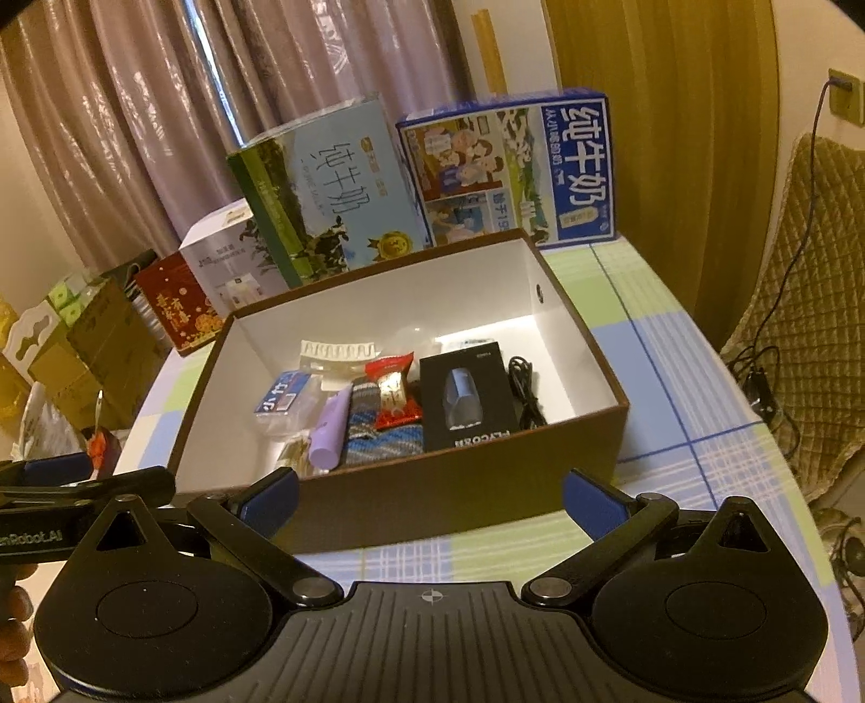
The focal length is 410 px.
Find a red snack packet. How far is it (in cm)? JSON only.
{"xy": [400, 409], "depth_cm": 37.0}
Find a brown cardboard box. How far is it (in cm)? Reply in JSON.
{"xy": [109, 350], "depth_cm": 97.0}
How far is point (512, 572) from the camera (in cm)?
27.4
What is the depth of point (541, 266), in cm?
35.1
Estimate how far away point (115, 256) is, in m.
1.382
